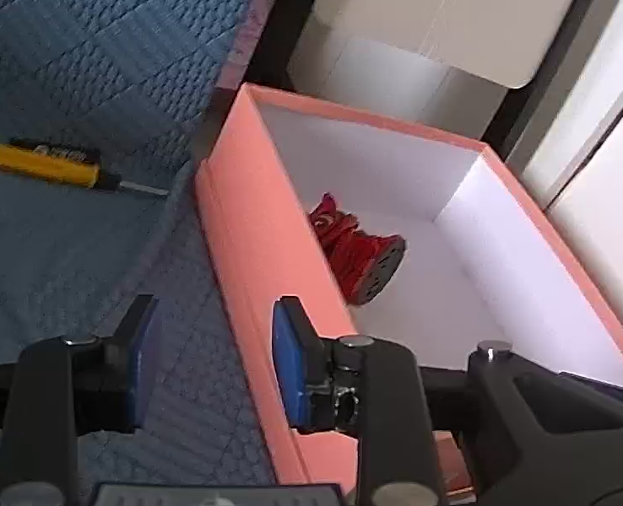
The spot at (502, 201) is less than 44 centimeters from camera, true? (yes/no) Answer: no
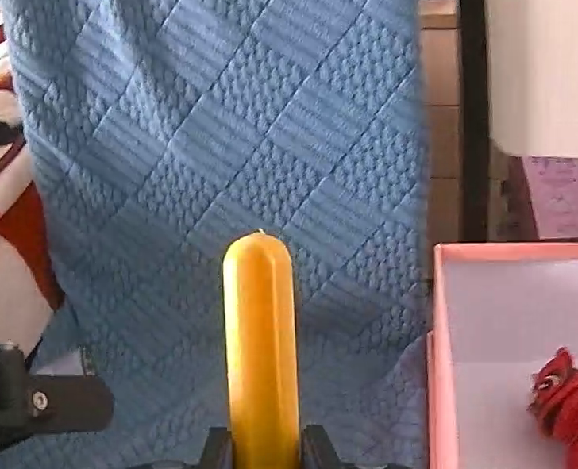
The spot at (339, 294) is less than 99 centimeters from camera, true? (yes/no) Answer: yes
